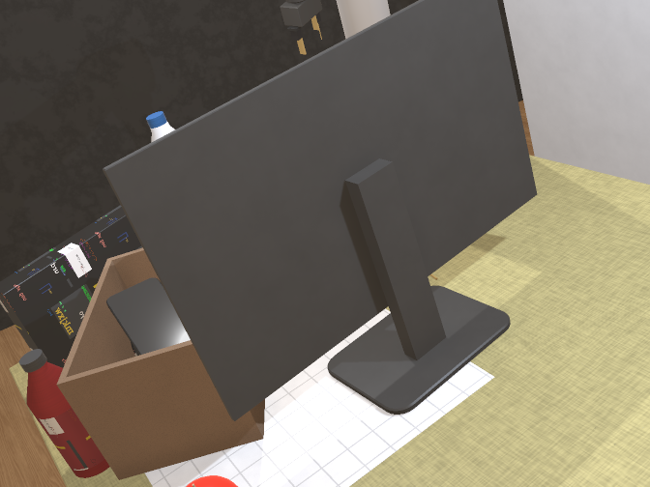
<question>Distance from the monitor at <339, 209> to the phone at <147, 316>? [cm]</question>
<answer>32.1 centimetres</answer>
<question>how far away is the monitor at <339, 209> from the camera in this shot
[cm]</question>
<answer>90.8 centimetres</answer>
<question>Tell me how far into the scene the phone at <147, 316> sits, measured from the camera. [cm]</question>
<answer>104.3 centimetres</answer>
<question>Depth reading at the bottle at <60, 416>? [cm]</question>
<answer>98.8 centimetres</answer>
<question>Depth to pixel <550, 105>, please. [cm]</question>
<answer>211.4 centimetres</answer>
